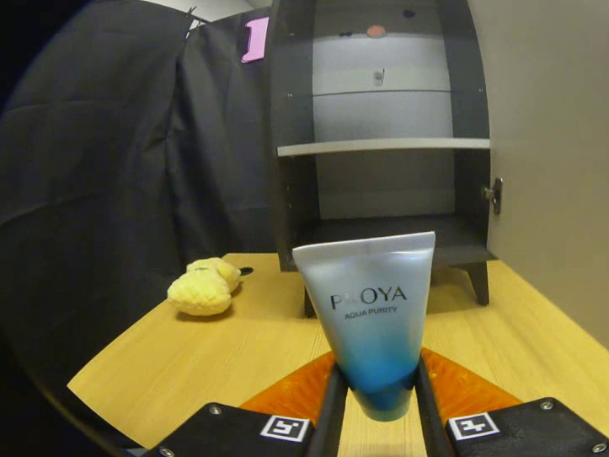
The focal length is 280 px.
distance from camera to the white-to-blue plastic squeeze tube at 371,314: 9 centimeters.
far object the light wooden tabletop at 175,356 vs the dark grey cabinet at 377,111: The dark grey cabinet.
the orange textured mat at 462,385 distance to camera: 8 centimeters.
camera-to-point at 301,425 distance: 7 centimeters.
the point at 558,126 camera depth: 16 centimeters.
the point at 495,67 depth (from camera): 26 centimeters.
further back: the point at 501,54 or the point at 406,343: The point at 501,54.
more remote of the point at 333,99 and the point at 486,158: The point at 333,99.
